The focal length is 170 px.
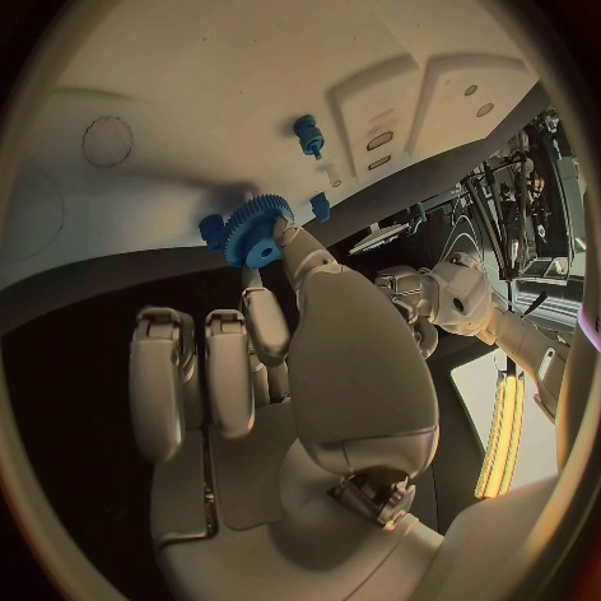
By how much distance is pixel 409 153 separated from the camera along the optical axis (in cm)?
13.9

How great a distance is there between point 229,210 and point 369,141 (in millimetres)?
123

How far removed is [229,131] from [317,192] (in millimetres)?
125

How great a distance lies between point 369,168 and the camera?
14.7 centimetres

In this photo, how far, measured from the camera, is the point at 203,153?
0.07 metres

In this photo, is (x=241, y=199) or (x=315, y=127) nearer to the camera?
(x=315, y=127)

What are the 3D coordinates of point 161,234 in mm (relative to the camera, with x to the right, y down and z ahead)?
(-110, -42, 106)

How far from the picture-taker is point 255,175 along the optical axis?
4.26 inches

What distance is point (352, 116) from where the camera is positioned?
7.7 cm

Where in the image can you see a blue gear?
[259, 231]

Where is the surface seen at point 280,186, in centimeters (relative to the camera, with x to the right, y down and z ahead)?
(-1.7, -7.9, 13.6)

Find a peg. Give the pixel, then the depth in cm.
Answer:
(307, 135), 7.9 cm

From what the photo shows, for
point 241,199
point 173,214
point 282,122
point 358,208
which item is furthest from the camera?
point 358,208

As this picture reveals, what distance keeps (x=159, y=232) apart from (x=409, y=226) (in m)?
1.56

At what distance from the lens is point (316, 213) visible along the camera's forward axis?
0.601ft

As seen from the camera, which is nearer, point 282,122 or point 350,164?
point 282,122

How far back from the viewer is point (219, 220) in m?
0.13

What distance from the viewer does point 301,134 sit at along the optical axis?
0.08m

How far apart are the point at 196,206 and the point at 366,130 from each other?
0.13 m
